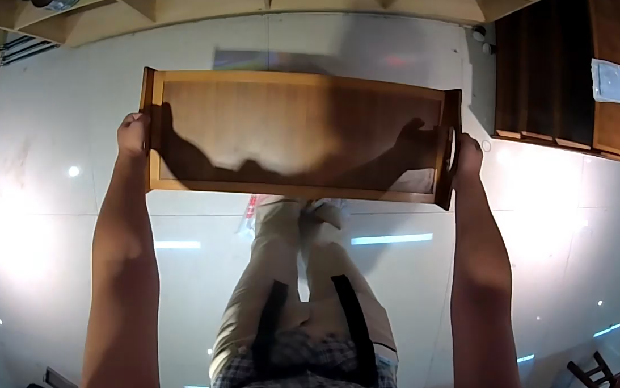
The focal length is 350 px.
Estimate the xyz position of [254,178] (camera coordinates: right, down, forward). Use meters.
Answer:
(-0.113, -0.031, 0.707)

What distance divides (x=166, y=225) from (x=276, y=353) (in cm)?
105.8

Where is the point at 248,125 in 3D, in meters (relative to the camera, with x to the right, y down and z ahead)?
(-0.121, -0.137, 0.677)

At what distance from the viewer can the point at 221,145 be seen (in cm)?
67.1

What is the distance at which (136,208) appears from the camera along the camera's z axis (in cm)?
41.1

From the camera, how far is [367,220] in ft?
4.575

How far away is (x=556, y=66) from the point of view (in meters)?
0.915

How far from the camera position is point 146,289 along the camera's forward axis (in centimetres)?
33.7

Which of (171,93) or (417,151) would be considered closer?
(171,93)

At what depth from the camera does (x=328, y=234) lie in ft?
4.061

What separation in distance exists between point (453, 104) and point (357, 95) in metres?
0.212

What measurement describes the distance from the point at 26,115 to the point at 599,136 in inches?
92.03

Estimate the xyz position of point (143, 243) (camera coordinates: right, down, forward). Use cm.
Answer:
(-19.7, 5.8, 37.7)

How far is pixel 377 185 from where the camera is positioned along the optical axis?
2.407ft

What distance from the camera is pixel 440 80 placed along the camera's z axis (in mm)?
1343

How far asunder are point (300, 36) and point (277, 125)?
2.449ft

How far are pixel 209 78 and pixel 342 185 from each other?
0.352 meters

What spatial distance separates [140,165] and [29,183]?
1394 millimetres

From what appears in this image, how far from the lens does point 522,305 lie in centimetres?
165.3
